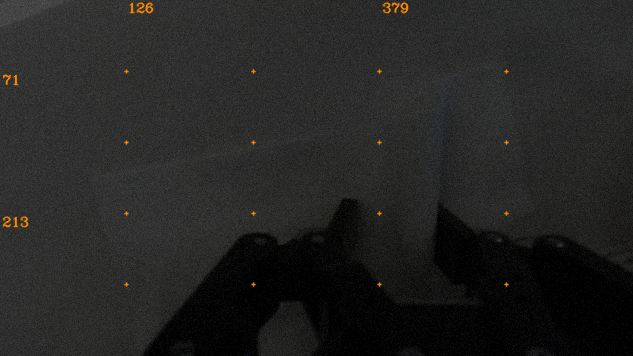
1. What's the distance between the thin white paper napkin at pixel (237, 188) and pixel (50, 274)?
0.095 m
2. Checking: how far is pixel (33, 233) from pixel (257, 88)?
0.120 m
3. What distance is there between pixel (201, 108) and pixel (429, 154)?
0.102 m
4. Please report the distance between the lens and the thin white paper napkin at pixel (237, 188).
0.163 m
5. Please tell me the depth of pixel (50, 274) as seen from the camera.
0.167 m
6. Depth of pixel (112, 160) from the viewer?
0.161 m
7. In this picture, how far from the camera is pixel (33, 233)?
0.163 m
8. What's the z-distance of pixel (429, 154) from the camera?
0.159 m
